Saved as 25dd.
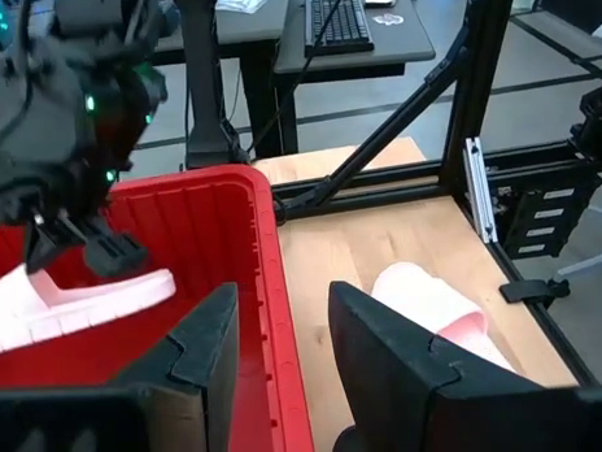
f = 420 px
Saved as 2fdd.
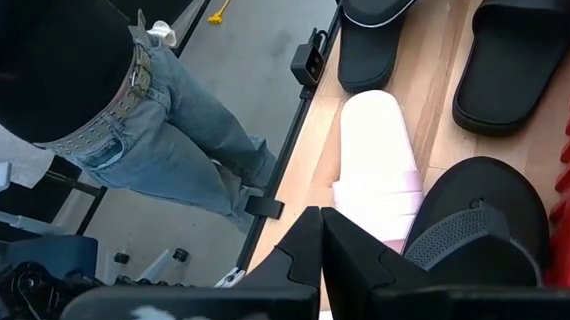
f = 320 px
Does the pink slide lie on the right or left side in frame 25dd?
left
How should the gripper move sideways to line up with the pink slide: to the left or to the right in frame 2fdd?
right
